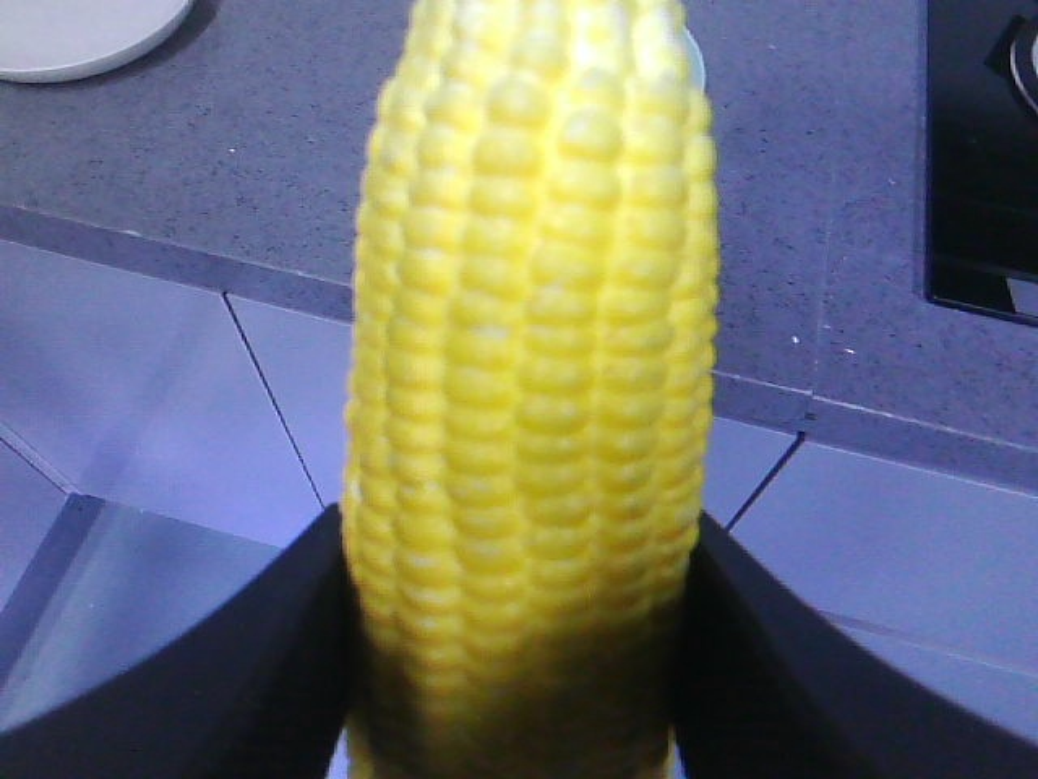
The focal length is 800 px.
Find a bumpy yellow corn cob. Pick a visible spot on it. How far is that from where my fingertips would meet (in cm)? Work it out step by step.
Where the fingertips would meet: at (514, 560), depth ≈ 12.0 cm
Bumpy yellow corn cob: at (527, 414), depth ≈ 8.7 cm
Ahead = object depth - fingertip depth = 8.7 - 12.0 = -3.3 cm
Right of the fingertips ≈ 0.1 cm
Down from the fingertips ≈ -2.4 cm
Distance = √(ahead² + right² + down²) = √((-3.3)² + 0.1² + (-2.4)²) = 4.1 cm
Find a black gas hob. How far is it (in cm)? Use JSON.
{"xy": [982, 64], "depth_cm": 59.7}
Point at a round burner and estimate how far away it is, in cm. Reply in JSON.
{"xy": [1025, 44], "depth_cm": 59.9}
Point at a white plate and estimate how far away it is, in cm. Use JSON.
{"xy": [52, 39], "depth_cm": 59.4}
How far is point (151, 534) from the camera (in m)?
1.197
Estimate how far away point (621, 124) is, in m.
0.085
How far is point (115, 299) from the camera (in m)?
0.601
